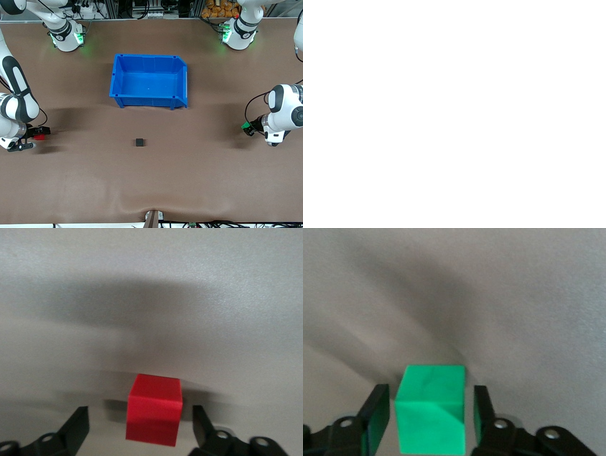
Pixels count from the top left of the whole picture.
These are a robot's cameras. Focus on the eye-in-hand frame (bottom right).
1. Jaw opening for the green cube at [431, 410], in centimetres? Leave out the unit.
3.3
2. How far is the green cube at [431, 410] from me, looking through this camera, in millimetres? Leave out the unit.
133
